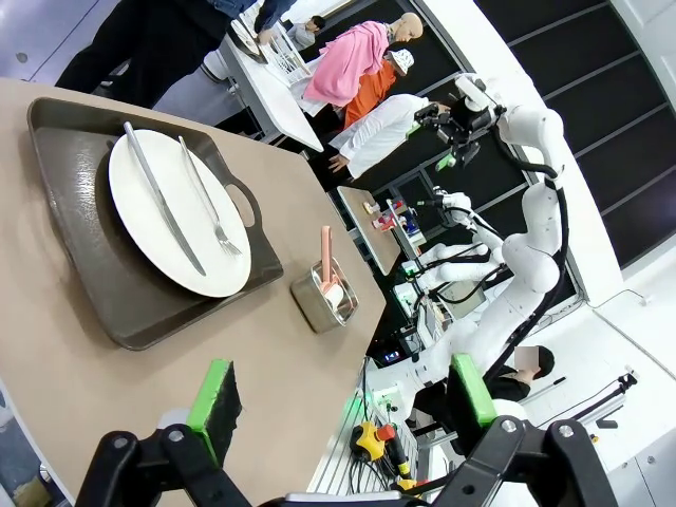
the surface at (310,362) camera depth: 62.1 cm
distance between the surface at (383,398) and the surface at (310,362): 60.3 cm
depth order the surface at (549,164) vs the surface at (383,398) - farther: The surface at (383,398)
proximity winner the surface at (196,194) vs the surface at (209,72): The surface at (196,194)
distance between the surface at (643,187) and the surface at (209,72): 536.4 cm
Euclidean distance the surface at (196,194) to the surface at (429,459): 117.5 cm
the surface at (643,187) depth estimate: 386.2 cm
